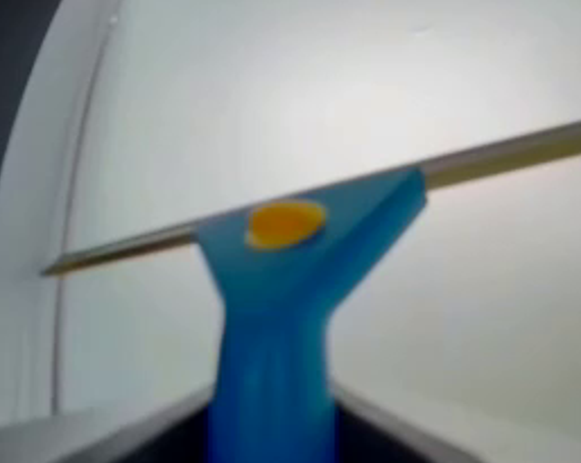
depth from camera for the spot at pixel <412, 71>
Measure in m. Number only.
0.139
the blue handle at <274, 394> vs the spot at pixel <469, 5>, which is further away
spot at pixel <469, 5>
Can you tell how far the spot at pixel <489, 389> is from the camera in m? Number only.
0.098
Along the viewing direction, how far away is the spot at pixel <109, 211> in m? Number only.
0.189
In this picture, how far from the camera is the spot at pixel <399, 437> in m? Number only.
0.071
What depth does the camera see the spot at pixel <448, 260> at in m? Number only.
0.114
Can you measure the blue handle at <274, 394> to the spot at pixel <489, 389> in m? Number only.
0.072
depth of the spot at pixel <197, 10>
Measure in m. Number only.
0.217
